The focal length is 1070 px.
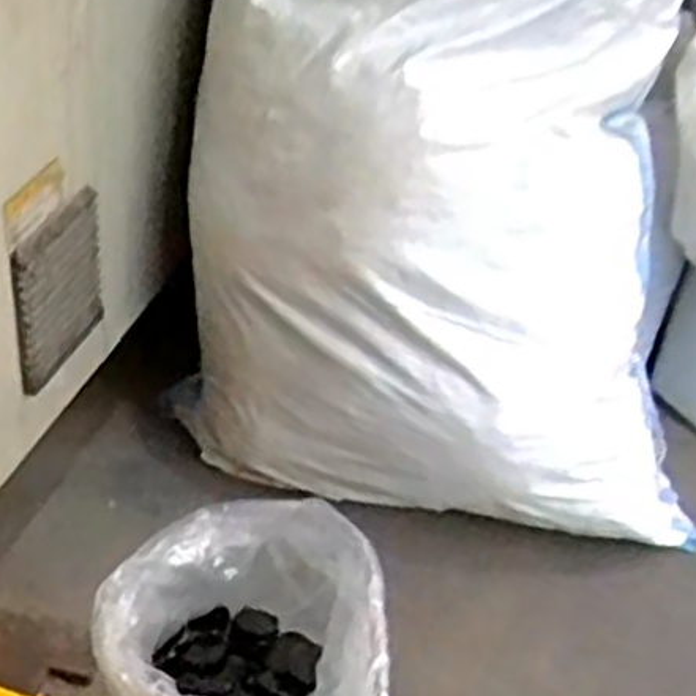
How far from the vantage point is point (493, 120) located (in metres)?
0.961

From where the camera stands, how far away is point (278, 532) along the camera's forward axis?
0.726 m

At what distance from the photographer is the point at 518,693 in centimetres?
100.9

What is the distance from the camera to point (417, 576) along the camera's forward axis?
106.1cm

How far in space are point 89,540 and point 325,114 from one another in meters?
0.459

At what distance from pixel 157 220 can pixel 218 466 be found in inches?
10.91

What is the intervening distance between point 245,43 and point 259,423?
36.6 cm

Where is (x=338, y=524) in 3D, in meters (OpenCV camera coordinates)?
(-0.006, 0.117, 0.706)

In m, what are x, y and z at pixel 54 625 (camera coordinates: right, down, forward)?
(-0.274, 0.259, 0.970)

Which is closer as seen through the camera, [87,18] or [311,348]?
[87,18]

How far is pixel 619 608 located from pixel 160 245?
613 millimetres

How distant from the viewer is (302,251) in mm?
1006

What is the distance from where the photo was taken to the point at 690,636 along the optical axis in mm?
1110

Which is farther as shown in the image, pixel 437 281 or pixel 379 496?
pixel 379 496

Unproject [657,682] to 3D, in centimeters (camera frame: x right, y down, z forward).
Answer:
(30.4, 32.9, 105.1)

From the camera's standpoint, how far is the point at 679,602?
113.4 cm

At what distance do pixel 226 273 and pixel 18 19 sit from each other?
0.331 m

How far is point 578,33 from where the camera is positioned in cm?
96.8

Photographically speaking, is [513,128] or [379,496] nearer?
[513,128]

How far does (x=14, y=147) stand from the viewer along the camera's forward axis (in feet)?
2.790

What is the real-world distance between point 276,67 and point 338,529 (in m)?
0.449

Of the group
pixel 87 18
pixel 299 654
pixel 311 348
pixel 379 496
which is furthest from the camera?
pixel 379 496

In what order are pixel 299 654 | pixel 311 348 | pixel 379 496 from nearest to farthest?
pixel 299 654 < pixel 311 348 < pixel 379 496
